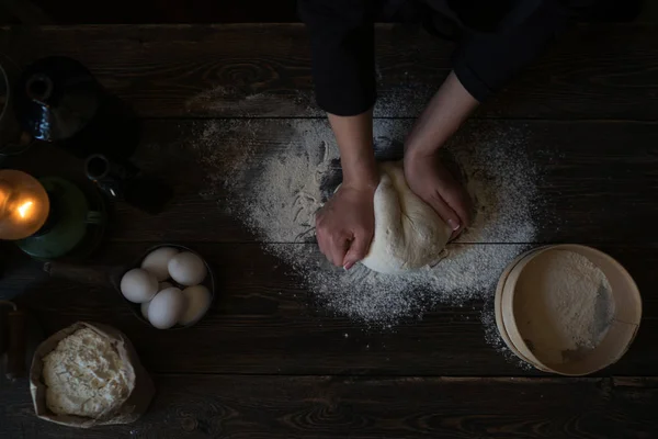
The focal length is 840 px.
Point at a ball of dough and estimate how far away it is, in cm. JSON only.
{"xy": [404, 226], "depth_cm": 170.2}
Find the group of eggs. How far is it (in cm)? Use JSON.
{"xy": [165, 290], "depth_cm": 172.6}
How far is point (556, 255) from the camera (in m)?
1.774
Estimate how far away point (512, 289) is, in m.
1.701
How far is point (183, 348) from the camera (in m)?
1.830
